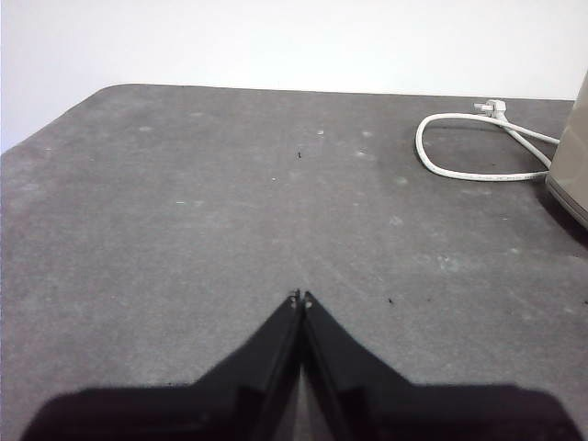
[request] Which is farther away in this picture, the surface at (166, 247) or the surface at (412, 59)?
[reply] The surface at (412, 59)
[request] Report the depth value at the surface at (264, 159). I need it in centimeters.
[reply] 50.1cm
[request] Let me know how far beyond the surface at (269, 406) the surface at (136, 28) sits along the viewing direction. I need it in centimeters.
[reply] 61.1cm
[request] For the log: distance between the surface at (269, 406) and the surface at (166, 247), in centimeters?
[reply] 29.0cm
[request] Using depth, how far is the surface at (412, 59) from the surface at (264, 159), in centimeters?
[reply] 38.8cm
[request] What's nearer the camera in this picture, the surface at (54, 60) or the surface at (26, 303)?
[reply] The surface at (26, 303)
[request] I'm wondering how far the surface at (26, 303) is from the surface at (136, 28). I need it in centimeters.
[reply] 55.2cm
